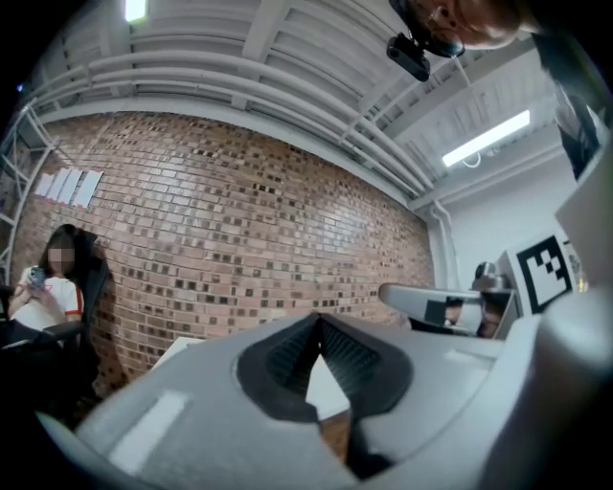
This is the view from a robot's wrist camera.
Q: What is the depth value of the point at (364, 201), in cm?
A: 143.7 centimeters.
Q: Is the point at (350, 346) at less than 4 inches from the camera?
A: Yes.
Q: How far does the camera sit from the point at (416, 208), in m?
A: 1.940 meters.
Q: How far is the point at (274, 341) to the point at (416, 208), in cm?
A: 257.2 centimeters.
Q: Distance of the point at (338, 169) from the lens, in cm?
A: 136.0 centimeters.
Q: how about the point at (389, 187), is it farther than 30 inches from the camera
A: Yes.
